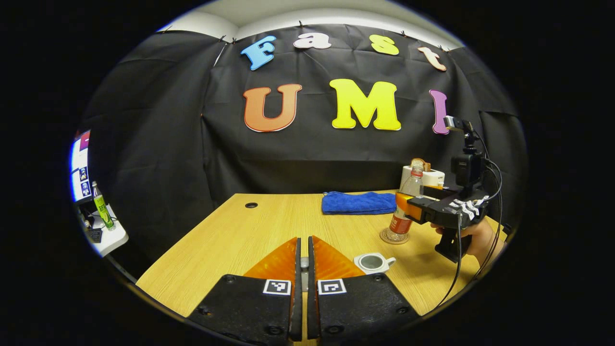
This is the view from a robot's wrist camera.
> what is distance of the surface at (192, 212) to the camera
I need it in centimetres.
The surface at (192, 212) has a depth from the camera of 61.1 cm.
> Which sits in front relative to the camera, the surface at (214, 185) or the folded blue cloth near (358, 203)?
Of the folded blue cloth near (358, 203) and the surface at (214, 185), the one nearer the lens is the folded blue cloth near (358, 203).
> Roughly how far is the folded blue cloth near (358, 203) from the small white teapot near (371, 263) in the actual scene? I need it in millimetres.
The real-world distance between the folded blue cloth near (358, 203) and the small white teapot near (371, 263) is approximately 344 mm.
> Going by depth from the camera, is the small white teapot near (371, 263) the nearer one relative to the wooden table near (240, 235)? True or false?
true
